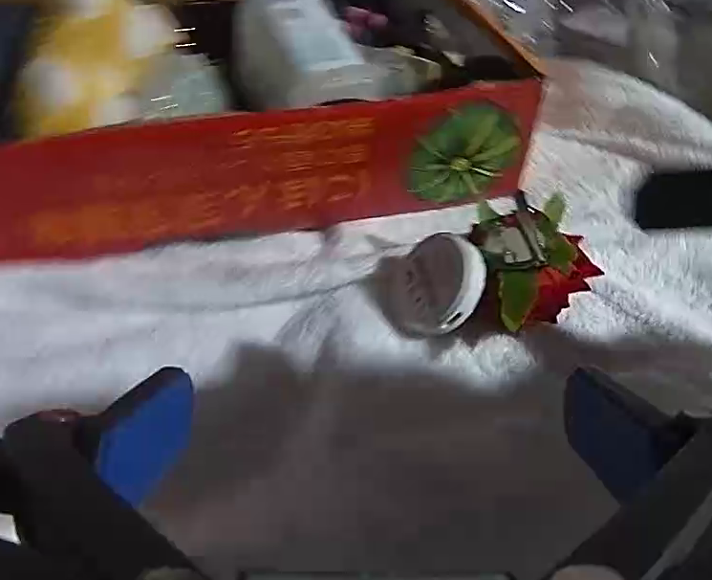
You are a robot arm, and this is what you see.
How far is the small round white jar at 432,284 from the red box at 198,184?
About 10.3 centimetres
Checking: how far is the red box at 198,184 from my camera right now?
About 28.6 centimetres
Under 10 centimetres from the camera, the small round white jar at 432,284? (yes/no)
No
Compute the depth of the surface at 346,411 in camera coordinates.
About 24.1 centimetres
